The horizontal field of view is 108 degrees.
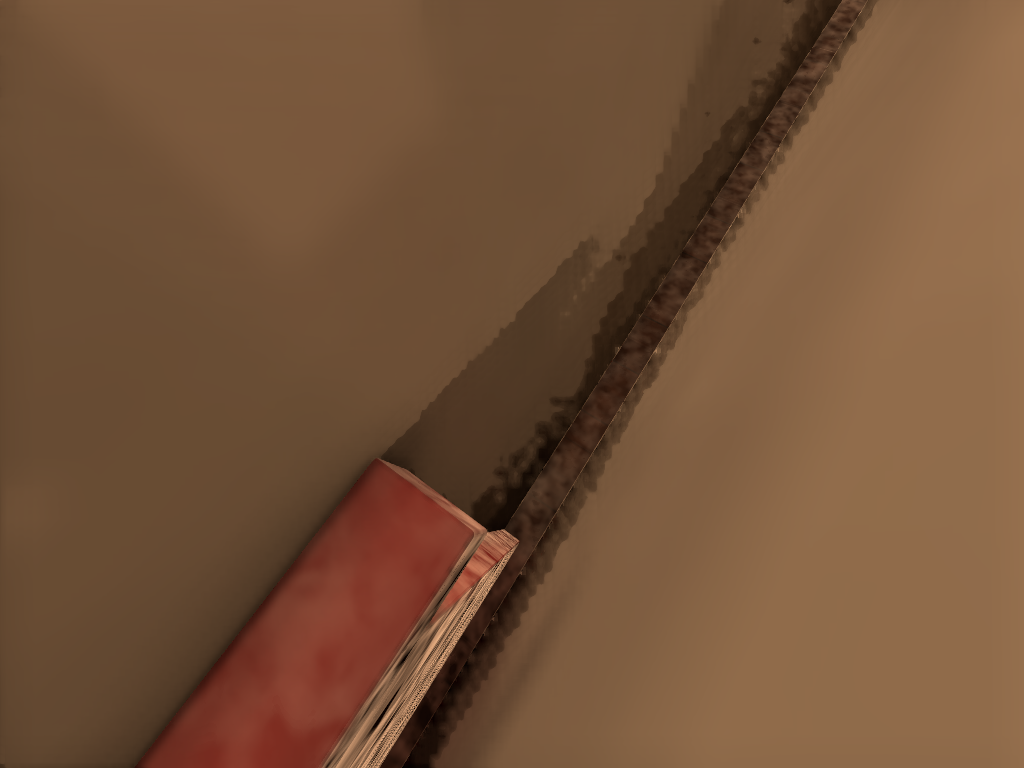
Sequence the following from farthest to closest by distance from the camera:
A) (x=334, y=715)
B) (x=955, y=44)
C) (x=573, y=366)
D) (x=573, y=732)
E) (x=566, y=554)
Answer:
(x=573, y=366)
(x=566, y=554)
(x=334, y=715)
(x=955, y=44)
(x=573, y=732)

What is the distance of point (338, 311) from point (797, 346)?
9.9 cm

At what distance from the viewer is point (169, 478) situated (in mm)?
77

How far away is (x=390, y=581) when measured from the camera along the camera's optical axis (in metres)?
0.134

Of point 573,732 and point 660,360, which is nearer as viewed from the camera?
point 573,732

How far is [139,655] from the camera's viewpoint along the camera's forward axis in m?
0.096

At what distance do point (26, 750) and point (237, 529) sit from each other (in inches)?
2.16

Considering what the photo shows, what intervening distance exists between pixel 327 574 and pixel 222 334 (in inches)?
4.05

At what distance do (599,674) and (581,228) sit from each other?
21.1 cm

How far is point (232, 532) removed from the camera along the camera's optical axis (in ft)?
0.334

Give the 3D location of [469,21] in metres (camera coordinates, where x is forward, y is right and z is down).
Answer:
(0.081, -0.009, -0.078)

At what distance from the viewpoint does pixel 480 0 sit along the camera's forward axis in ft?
0.264

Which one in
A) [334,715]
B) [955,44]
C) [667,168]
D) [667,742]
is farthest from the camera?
[667,168]

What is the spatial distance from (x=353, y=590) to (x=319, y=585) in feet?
0.042

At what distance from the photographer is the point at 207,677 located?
12.8 centimetres

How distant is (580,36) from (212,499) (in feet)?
0.553

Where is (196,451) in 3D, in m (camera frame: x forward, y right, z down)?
(0.079, -0.067, 0.014)

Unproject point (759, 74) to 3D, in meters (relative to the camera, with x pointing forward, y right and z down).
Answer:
(0.545, 0.359, -0.448)

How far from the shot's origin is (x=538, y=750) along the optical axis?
7.4cm

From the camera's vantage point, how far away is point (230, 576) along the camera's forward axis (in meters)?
0.111

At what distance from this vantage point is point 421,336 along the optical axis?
5.19 inches

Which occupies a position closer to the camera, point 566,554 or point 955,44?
point 955,44
